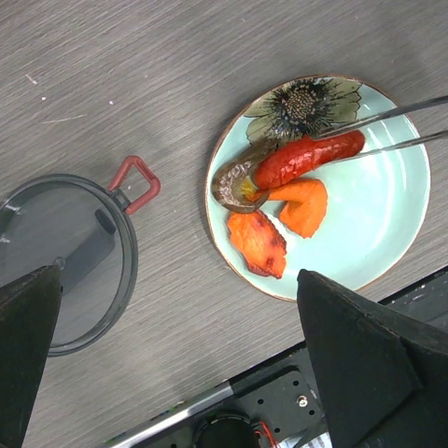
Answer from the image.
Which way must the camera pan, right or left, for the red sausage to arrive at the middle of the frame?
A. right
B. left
A
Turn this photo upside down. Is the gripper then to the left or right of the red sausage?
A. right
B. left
A
